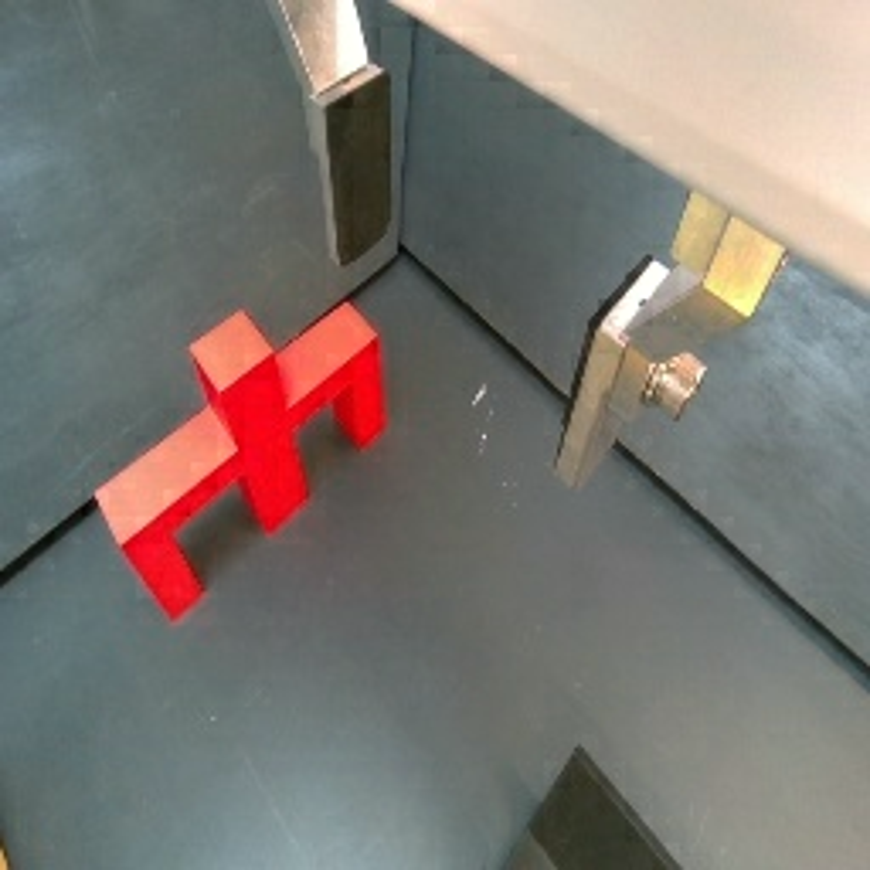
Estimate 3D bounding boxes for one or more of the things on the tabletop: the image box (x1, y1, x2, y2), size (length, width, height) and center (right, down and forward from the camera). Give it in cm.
red plastic block: [95, 306, 384, 619], [15.3, 3.3, 10.0], [-9.9, 0.2, 29.4] cm

